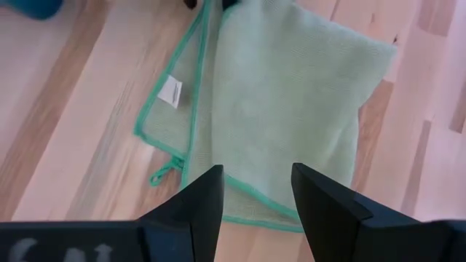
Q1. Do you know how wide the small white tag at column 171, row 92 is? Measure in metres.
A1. Approx. 0.021 m.

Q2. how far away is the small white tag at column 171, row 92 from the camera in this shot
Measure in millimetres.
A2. Approx. 236 mm.

